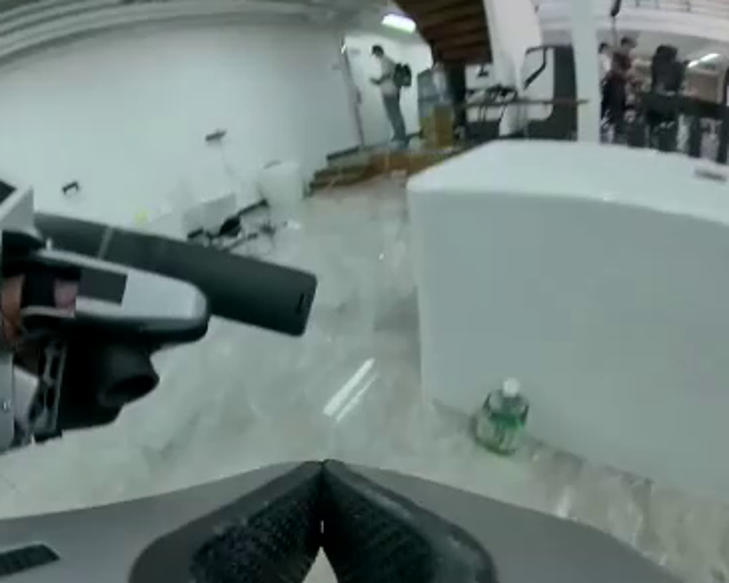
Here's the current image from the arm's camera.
Prompt: Does the gap between the lens and the green bottle at (502, 412) exceed 250 millimeters? Answer in JSON.
Response: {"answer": true}

Prompt: Need the farther of pixel (472, 466) and pixel (104, 72) from the camera. Answer in JSON.
Response: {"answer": "pixel (104, 72)"}

Prompt: So how much further back is pixel (156, 480) than pixel (442, 226), then? [millimeters] Answer in JSON.
Response: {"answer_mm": 94}

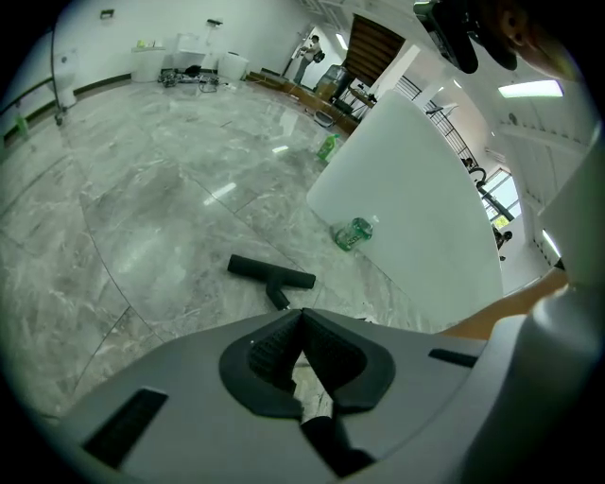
Prompt: Does the gap between the lens and the nozzle at (268, 273) exceed 570 millimeters? Answer in JSON.
Response: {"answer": false}

Prompt: Need the farther of pixel (401, 173) and pixel (404, 232) from the camera. Answer in JSON.
Response: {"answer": "pixel (404, 232)"}

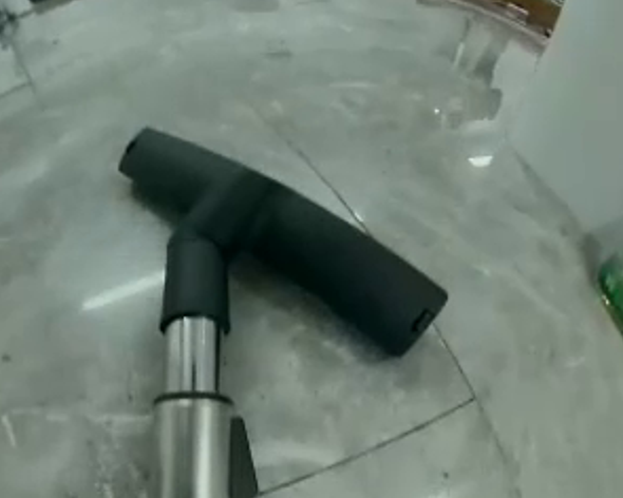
Prompt: Does the gap between the lens and pixel (286, 152) exceed 490 millimeters? Answer in JSON.
Response: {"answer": false}

Prompt: Need the farther of pixel (96, 209) and the black floor nozzle at (279, 237) from the camera. Answer in JSON.
Response: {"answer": "pixel (96, 209)"}

